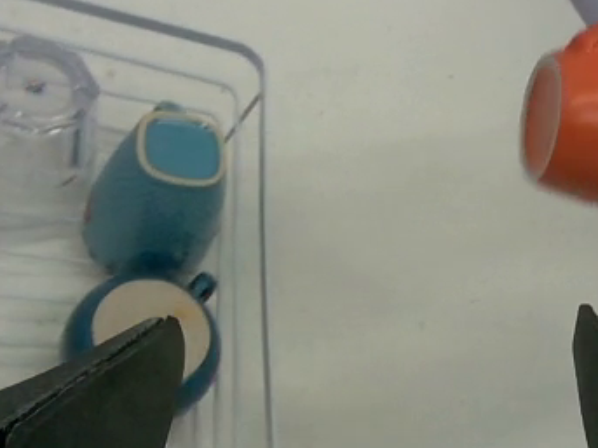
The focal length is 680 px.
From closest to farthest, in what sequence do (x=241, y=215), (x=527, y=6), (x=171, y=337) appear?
(x=171, y=337) → (x=241, y=215) → (x=527, y=6)

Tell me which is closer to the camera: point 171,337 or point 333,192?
point 171,337

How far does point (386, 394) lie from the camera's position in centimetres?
50.1

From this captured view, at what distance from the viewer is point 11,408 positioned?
10.0 centimetres

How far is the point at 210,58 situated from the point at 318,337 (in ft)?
0.861

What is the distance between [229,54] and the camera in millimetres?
616

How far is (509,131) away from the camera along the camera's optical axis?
705 mm

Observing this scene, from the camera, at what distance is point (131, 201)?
1.324 ft

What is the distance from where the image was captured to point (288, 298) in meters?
0.514

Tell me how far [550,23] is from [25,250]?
67.9cm

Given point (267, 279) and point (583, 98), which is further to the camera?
point (267, 279)

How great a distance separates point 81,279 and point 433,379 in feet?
0.867

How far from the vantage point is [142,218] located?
40.7cm

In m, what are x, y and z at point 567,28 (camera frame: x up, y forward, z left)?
(0.256, 0.851, -0.349)

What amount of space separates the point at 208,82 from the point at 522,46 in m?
0.405

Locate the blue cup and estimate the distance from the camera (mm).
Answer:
(157, 187), 389 mm

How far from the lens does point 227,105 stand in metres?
0.587

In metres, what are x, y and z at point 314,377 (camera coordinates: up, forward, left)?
(-0.110, 0.489, -0.012)
